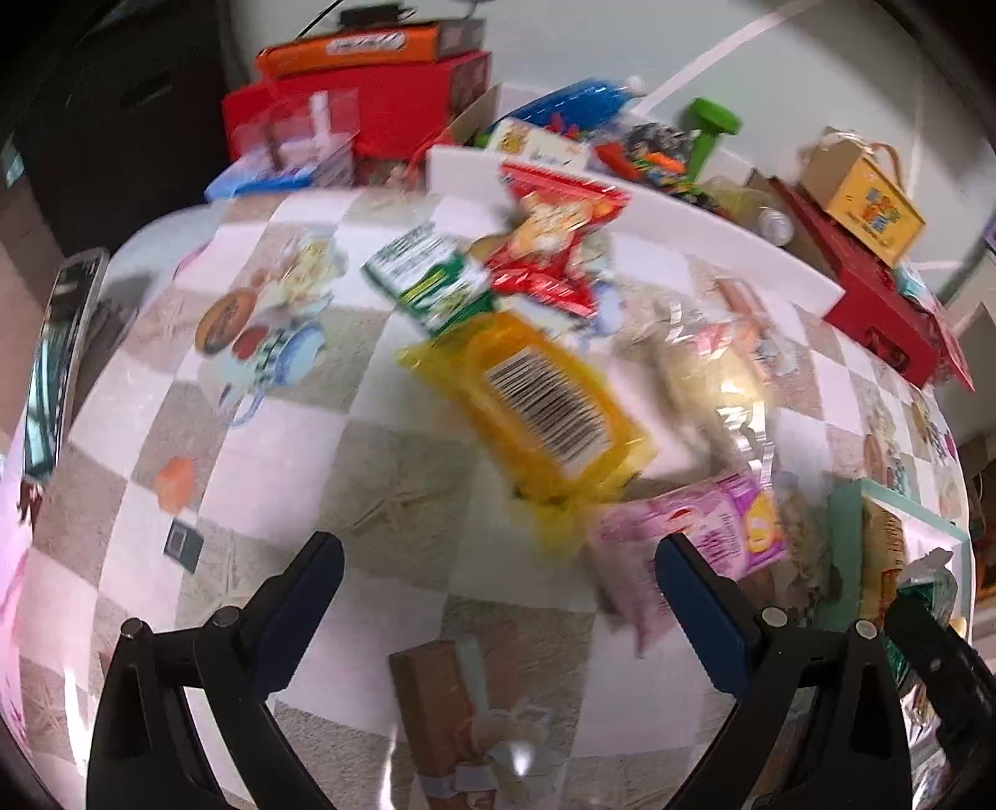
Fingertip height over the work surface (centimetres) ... 2.5
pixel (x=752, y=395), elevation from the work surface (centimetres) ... 4.6
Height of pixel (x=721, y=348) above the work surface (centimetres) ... 5.5
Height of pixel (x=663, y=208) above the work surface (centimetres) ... 2.7
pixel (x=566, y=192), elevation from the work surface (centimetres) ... 5.8
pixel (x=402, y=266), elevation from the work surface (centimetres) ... 2.4
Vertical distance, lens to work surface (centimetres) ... 15.7
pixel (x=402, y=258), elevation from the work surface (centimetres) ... 2.5
